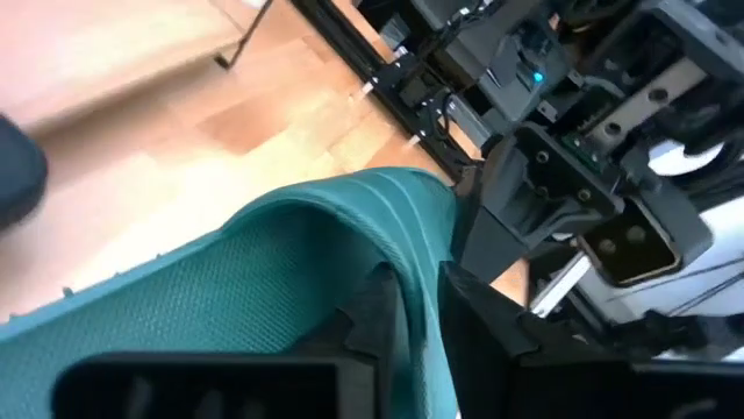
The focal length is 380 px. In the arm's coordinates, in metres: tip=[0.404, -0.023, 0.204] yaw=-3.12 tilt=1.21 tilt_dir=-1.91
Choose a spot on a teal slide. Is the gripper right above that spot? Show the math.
Teal slide: pixel (234, 295)
Going straight down, the gripper lands at: (407, 281)
Offset right in the picture ≈ -0.026 m
Offset up in the picture ≈ 0.012 m (measured in the arm's xy plane; from this camera angle, the point appears below the landing spot)
Picture right, in the arm's axes = (cos(yaw), sin(yaw)) = (cos(-3.12), sin(-3.12)) = (-1.000, -0.022)
Picture up, in the arm's axes = (-sin(yaw), cos(yaw)) = (0.022, -1.000)
Move = offset right × picture right + offset up × picture up = -0.026 × (-1.000, -0.022) + 0.012 × (0.022, -1.000) = (0.026, -0.011) m
Target = tip + move = (0.404, -0.023) + (0.026, -0.011) = (0.430, -0.034) m
Length of the move = √(0.026² + (-0.011)²) = 0.028 m
Lined up (within 0.02 m)? 0.028 ≥ 0.02, so no
